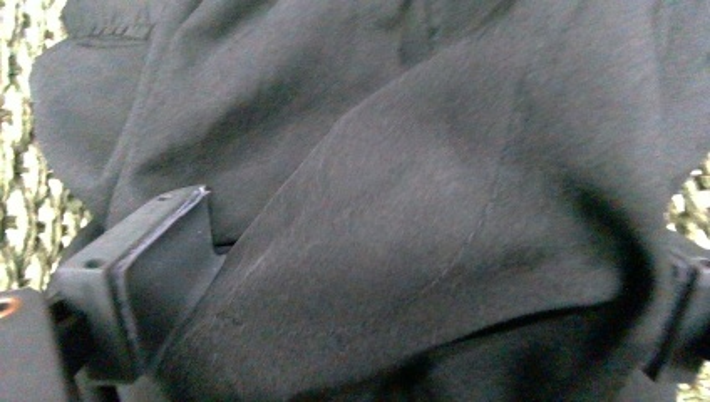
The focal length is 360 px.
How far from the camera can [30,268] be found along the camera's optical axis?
13.4cm

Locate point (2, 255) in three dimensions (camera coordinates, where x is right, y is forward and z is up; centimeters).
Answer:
(-12.2, 12.5, -1.9)

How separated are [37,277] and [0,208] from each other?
0.03 meters

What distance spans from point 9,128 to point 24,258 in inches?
1.93

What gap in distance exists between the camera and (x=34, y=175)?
135 millimetres

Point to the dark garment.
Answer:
(402,208)

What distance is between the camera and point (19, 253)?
5.16 inches

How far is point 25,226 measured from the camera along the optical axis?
13.5 cm

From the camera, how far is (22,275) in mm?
132

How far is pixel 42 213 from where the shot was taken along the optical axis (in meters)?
0.14

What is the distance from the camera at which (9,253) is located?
128mm

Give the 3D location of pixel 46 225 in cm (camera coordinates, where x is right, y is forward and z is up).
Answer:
(-12.2, 14.2, -1.0)

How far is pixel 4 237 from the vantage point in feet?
0.42
